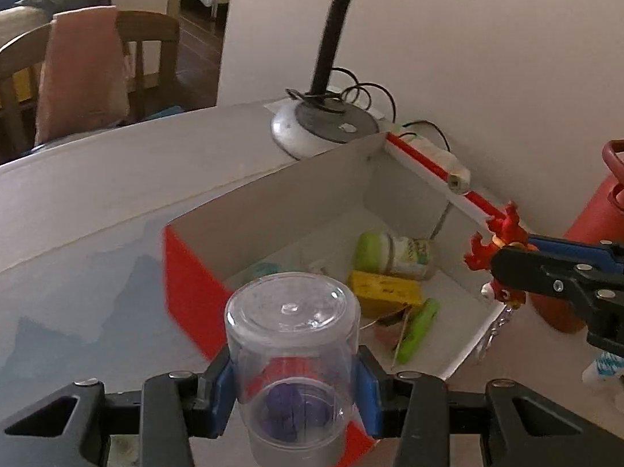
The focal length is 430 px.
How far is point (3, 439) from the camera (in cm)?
6.2
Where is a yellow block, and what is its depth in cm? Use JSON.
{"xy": [383, 295], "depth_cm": 37.8}
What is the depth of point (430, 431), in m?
0.075
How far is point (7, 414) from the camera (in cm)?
26.3
